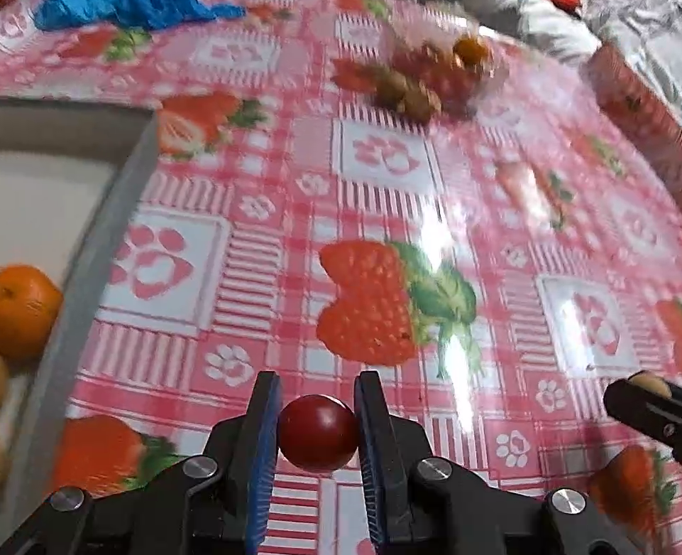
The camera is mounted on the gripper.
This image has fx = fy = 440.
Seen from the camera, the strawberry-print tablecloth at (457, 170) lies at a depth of 30.4 cm.
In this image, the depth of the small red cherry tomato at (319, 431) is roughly 10.8 cm.
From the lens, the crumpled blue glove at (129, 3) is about 36.0 cm away.
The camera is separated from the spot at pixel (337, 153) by 28.1 cm.
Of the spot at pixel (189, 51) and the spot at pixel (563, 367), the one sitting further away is the spot at pixel (189, 51).
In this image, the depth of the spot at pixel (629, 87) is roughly 50.6 cm.
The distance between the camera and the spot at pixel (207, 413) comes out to 15.8 cm.
